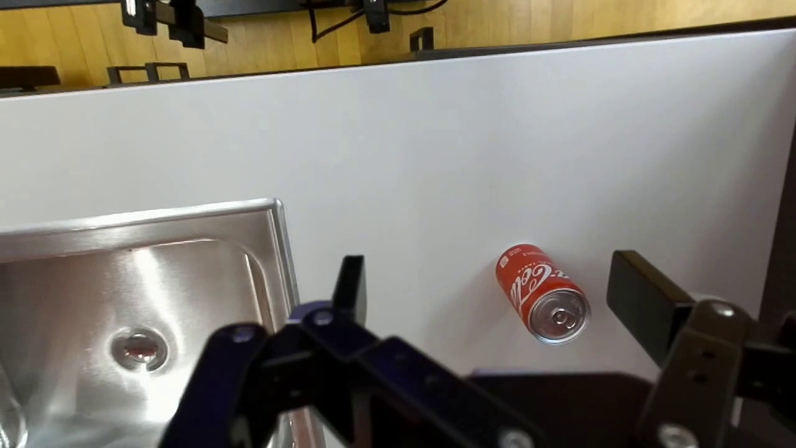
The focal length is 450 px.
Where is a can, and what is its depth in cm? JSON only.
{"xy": [535, 280], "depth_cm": 39.9}
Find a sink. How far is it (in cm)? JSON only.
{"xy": [205, 298], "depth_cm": 46.6}
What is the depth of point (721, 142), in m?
0.46
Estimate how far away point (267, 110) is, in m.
0.41
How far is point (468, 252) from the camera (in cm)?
47.3
